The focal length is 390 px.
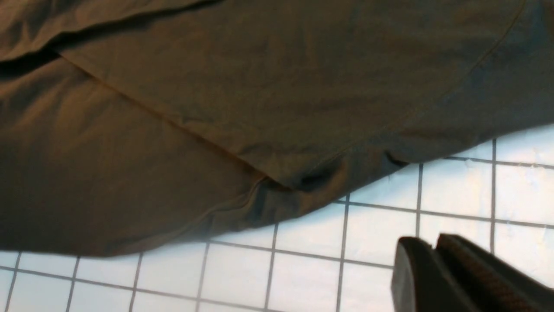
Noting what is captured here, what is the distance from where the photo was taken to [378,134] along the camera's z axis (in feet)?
0.93

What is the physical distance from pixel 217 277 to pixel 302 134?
4.73 inches

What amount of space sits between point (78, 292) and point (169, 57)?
0.19 m

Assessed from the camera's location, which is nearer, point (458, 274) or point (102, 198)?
point (458, 274)

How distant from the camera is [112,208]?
0.986 ft

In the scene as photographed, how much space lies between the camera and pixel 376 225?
273mm

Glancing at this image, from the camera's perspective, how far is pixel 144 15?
12.95 inches

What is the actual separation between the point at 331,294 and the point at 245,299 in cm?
5.9

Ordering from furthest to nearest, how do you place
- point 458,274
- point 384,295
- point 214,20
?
1. point 214,20
2. point 384,295
3. point 458,274

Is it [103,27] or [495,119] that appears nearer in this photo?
[495,119]

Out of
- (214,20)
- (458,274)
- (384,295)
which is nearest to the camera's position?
(458,274)

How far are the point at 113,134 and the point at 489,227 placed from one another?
28.5 centimetres

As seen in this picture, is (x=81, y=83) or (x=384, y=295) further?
(x=81, y=83)

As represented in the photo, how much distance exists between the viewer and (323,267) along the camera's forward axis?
0.890 ft

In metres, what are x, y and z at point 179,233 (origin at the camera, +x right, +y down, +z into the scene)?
(-0.078, 0.052, 0.289)

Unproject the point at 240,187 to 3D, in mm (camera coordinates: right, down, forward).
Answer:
(-33, 18, 290)

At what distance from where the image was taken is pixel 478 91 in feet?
0.91

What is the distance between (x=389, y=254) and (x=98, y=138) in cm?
23.9

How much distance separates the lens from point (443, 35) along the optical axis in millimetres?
294

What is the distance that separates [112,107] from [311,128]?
0.532 ft

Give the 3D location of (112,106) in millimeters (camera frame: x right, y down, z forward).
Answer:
(-139, -46, 319)

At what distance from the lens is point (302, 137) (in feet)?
0.96

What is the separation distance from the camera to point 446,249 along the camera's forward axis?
9.8 cm
